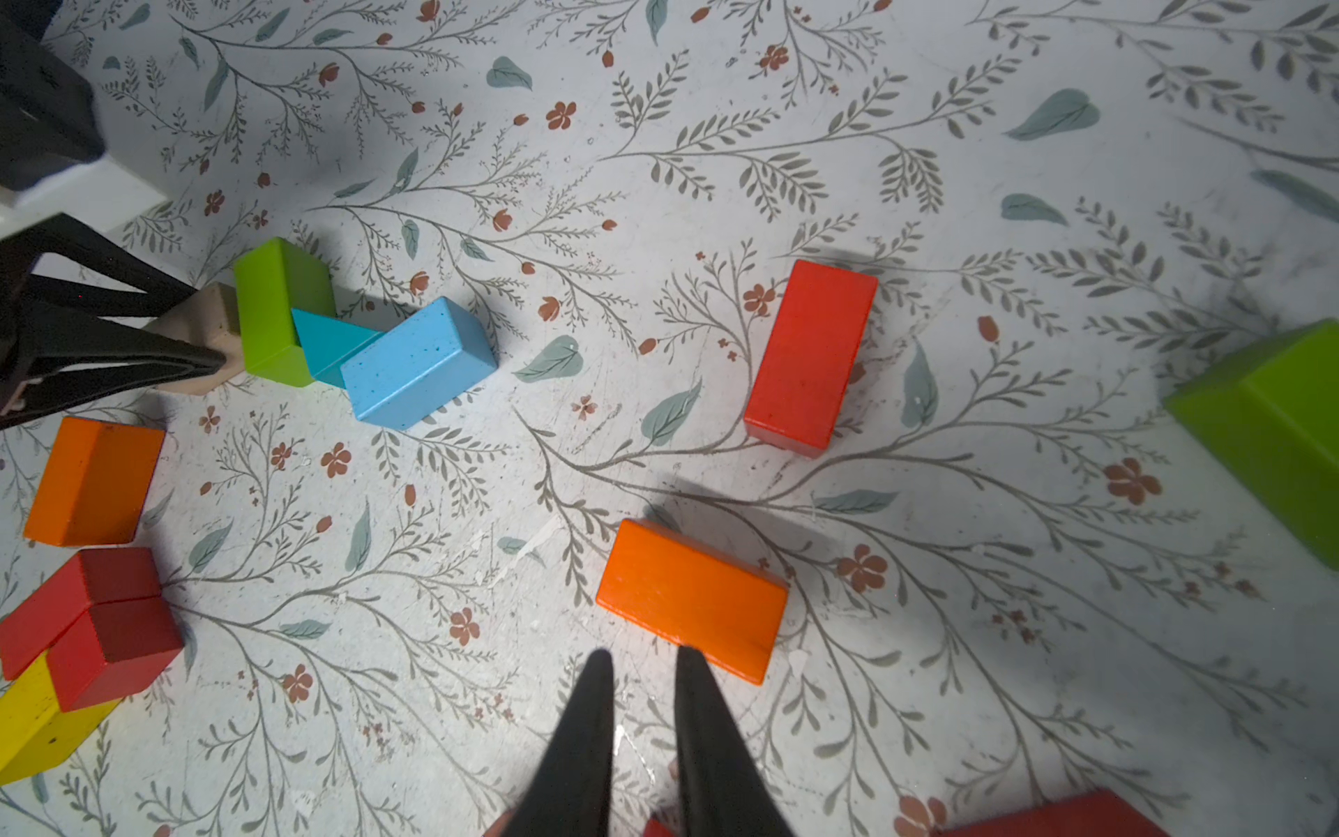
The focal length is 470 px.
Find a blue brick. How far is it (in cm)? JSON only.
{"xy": [417, 363], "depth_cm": 20.1}
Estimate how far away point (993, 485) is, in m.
0.167
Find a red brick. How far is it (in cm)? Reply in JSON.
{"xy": [807, 354], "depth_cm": 16.3}
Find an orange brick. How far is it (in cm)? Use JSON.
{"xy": [689, 602], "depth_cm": 15.6}
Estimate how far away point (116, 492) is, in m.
0.247
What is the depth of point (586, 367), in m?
0.214
